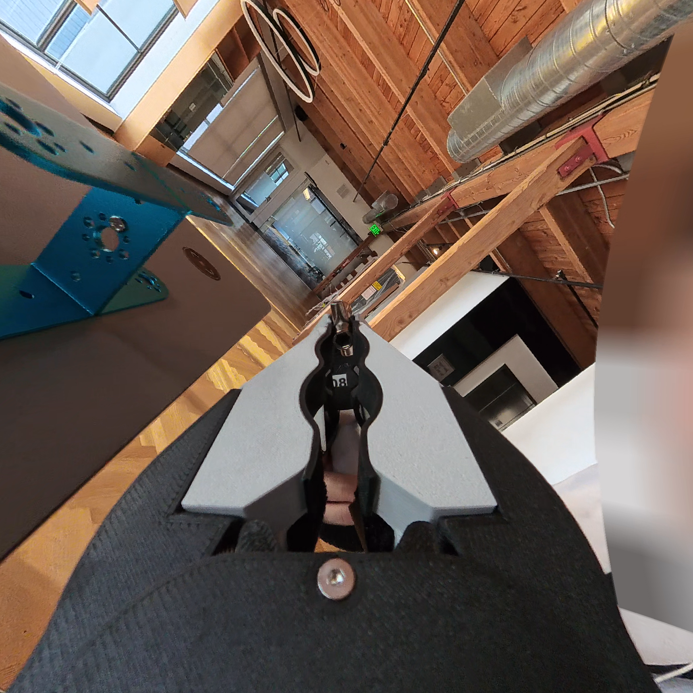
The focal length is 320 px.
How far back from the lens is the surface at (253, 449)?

About 3.0 inches

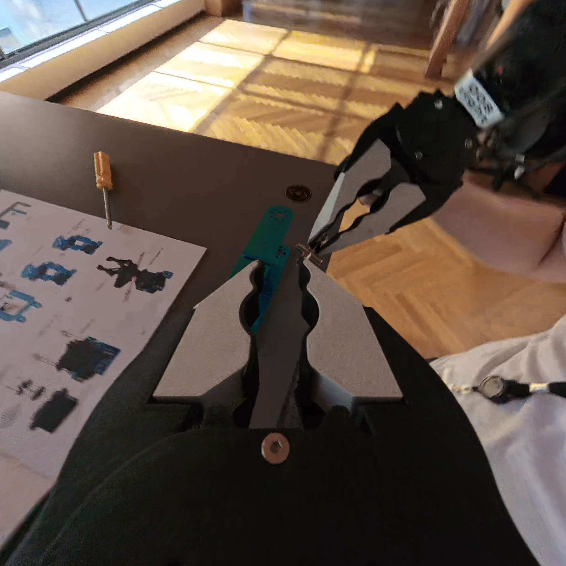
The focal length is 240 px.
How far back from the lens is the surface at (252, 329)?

About 8.4 inches

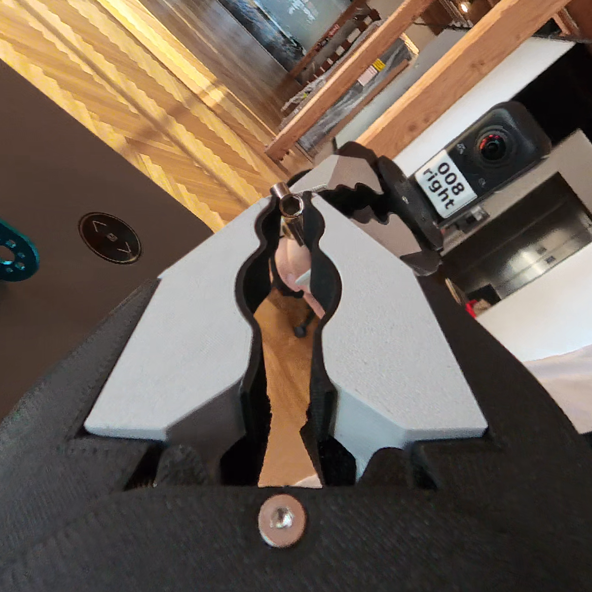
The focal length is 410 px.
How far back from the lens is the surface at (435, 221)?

About 11.3 inches

